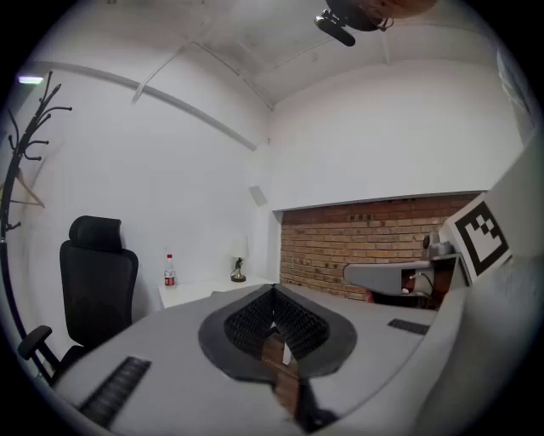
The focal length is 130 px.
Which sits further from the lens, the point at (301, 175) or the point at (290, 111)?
The point at (290, 111), it's more distant.
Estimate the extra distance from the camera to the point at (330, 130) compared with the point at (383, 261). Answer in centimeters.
The point at (330, 130) is 29.0 cm farther back.
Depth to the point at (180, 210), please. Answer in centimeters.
The camera is 83.0 cm from the point at (180, 210).
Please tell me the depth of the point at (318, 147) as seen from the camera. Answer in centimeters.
Around 114.9 cm.
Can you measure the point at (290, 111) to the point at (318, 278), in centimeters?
About 211.8 cm.
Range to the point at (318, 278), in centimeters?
That's 110.2 cm.
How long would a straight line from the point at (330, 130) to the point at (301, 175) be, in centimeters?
Around 56.4 cm, point to point.
